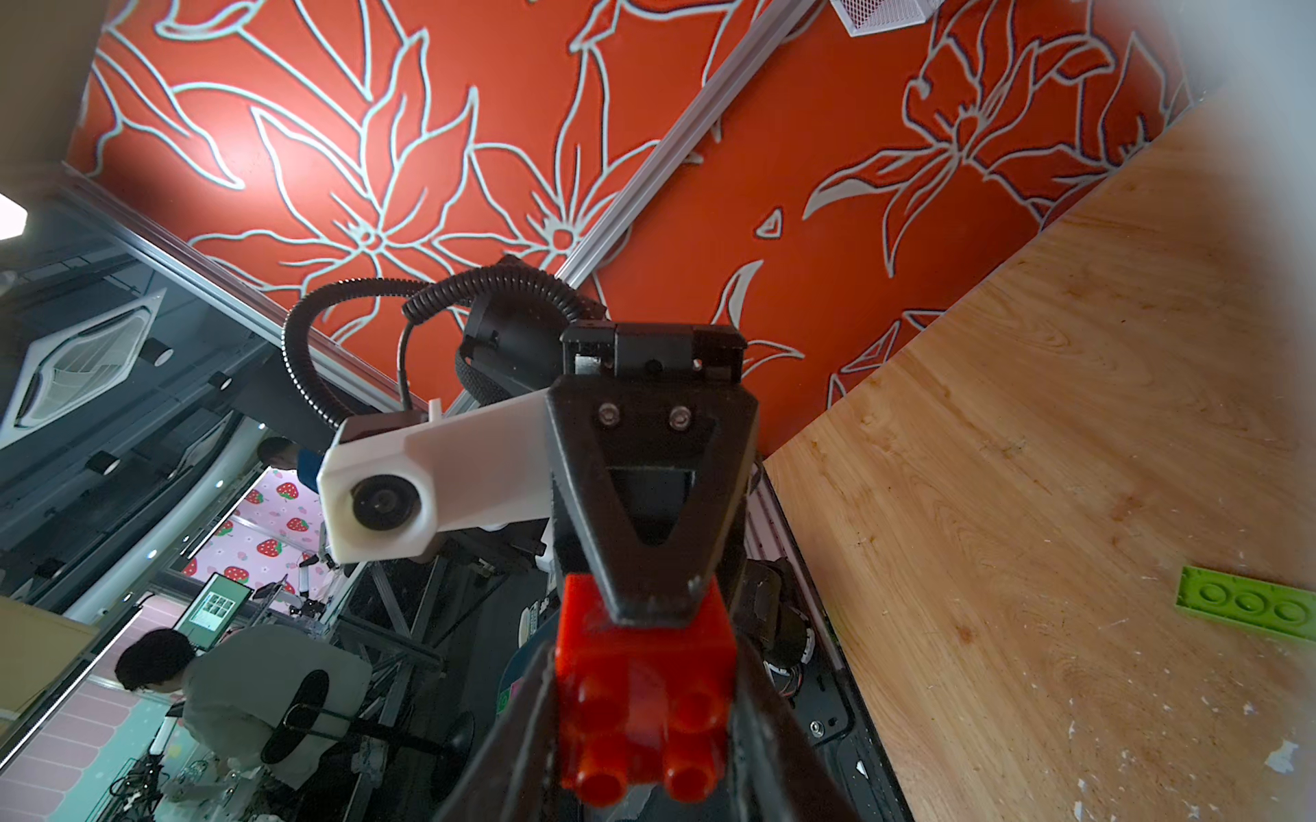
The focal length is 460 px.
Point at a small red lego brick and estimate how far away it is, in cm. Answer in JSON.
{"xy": [646, 683], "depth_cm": 8.1}
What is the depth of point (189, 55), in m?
0.487
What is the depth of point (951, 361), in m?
0.607
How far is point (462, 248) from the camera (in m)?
0.606
